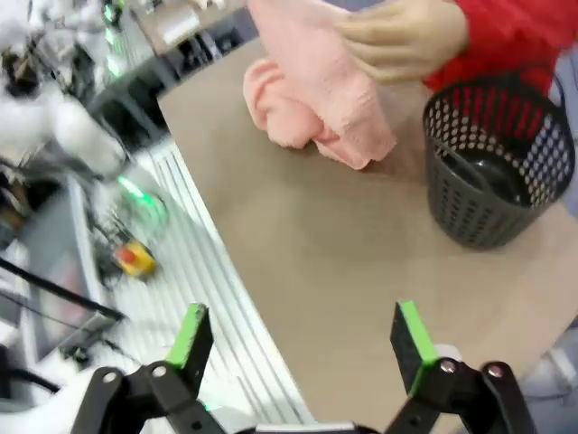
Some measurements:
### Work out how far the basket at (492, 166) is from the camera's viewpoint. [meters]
Along the camera's viewing axis, the basket at (492, 166) is 0.549 m out.

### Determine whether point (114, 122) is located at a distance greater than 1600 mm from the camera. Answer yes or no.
Yes.

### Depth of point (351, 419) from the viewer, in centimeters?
The distance between the lens and point (351, 419) is 44.6 cm.

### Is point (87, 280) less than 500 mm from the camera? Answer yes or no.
No.

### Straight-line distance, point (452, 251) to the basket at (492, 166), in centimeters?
As the crow flies, point (452, 251) to the basket at (492, 166) is 19.9 cm.

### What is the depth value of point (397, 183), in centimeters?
Looking through the camera, point (397, 183) is about 60.8 cm away.

